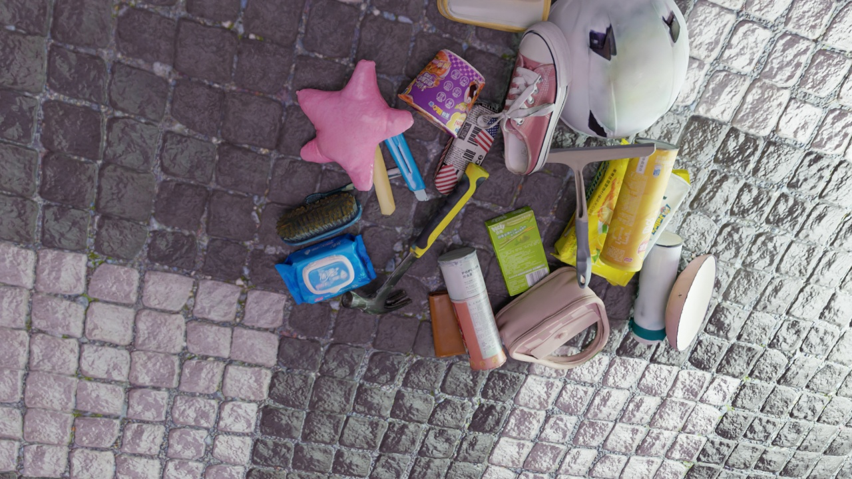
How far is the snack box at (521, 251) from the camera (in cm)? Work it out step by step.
Edge pixels: (507, 212), (532, 286)
True span parallel to the image plane ≈ 14.1 cm
Span in pixels = √((532 - 507)² + (286 - 212)²) = 78 px
Focal length ≈ 610 px
Depth = focal length · true span / span in pixels = 610 · 14.1 / 78 = 110.3 cm
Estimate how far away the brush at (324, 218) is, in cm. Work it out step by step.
Edge pixels: (276, 230), (361, 206)
True span parallel to the image plane ≈ 14.6 cm
Span in pixels = √((361 - 276)² + (230 - 206)²) = 88 px
Depth = focal length · true span / span in pixels = 610 · 14.6 / 88 = 101.2 cm
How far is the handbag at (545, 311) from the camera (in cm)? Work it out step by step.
Edge pixels: (511, 357), (597, 295)
True span parallel to the image plane ≈ 20.3 cm
Span in pixels = √((597 - 511)² + (357 - 295)²) = 106 px
Depth = focal length · true span / span in pixels = 610 · 20.3 / 106 = 116.8 cm
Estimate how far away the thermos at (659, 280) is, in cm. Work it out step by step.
Edge pixels: (667, 231), (645, 343)
True span parallel to the image plane ≈ 21.9 cm
Span in pixels = √((667 - 645)² + (343 - 231)²) = 114 px
Depth = focal length · true span / span in pixels = 610 · 21.9 / 114 = 117.2 cm
